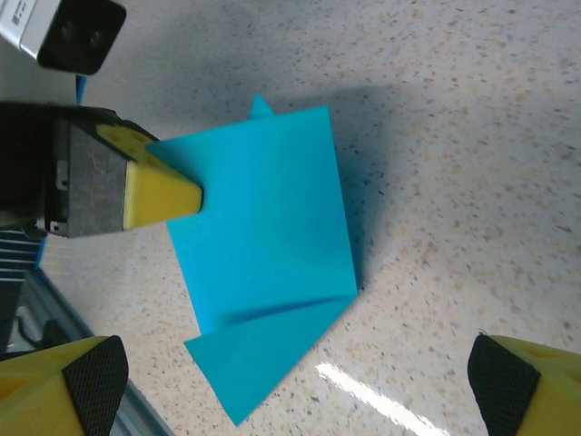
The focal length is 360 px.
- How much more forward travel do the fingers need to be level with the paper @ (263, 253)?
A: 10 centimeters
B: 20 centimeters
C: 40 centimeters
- A
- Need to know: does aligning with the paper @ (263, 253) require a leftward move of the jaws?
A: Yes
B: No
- A
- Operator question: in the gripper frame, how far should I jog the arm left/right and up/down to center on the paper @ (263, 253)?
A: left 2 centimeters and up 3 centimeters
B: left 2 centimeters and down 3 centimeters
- B
